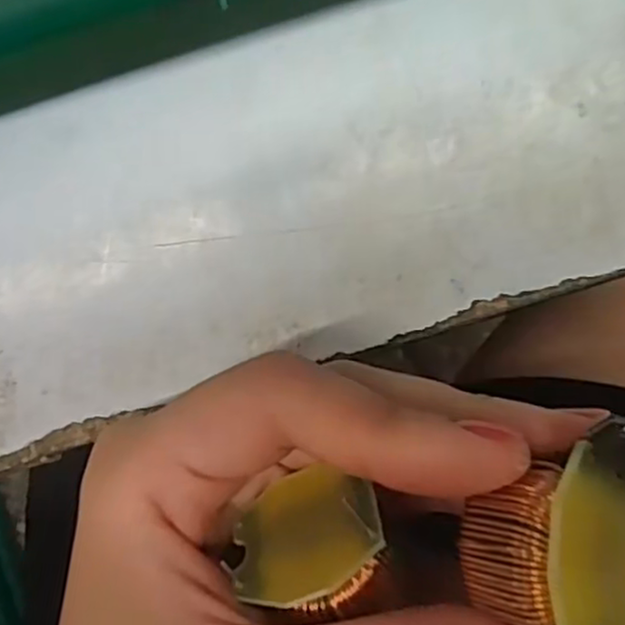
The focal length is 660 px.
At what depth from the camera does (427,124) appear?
0.563 feet

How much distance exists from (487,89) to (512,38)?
1.5 cm

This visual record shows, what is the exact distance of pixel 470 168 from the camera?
0.569 feet

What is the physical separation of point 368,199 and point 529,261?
0.138 feet

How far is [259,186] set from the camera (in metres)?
0.172

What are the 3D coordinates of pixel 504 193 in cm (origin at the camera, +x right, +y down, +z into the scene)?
(4.8, -3.1, 17.4)

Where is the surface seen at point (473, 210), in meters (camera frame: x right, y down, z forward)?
(0.040, -0.027, 0.175)

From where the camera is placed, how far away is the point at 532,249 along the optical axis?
17.6cm

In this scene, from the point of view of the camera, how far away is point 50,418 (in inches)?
6.86

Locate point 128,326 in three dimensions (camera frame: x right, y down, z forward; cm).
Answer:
(-4.9, 0.3, 17.4)

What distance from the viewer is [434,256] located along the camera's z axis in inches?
6.90

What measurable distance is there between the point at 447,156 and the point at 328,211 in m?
0.033

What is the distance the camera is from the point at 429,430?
4.51 inches

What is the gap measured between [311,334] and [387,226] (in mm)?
34

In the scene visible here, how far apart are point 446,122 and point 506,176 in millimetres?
20

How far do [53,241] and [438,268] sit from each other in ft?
0.335

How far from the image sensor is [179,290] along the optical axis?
6.85 inches

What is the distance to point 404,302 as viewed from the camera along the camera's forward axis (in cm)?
17.6
